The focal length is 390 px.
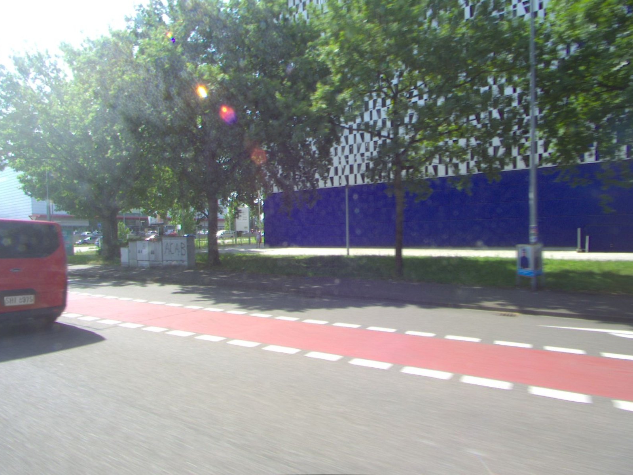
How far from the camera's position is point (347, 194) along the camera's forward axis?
31.3m

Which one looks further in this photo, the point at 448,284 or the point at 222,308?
the point at 448,284

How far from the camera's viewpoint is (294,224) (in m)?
34.4

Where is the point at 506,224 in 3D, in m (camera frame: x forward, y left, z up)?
(24.78, -12.28, 0.80)

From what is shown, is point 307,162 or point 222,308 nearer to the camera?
point 222,308

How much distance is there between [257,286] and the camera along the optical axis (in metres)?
13.1

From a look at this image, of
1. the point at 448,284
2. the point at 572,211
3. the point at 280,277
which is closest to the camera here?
the point at 448,284

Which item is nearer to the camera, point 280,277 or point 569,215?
point 280,277

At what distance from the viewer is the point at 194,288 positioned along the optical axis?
1339 cm

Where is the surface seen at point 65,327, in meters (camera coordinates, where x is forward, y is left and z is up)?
(7.21, 4.61, -1.59)

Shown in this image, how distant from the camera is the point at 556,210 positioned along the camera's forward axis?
23270mm

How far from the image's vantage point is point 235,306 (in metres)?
9.51

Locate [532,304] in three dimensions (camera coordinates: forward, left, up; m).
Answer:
(9.05, -5.11, -1.54)

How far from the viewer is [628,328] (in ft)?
23.2

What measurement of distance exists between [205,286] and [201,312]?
5404 mm

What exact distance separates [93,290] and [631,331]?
14.3m

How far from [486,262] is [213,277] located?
1174cm

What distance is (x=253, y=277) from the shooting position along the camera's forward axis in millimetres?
15869

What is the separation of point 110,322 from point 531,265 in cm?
1074

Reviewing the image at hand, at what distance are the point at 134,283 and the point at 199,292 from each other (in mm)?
4402

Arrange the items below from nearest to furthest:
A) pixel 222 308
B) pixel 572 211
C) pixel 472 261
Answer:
pixel 222 308, pixel 472 261, pixel 572 211

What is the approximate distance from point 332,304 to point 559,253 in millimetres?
16544

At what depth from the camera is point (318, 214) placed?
3297 cm
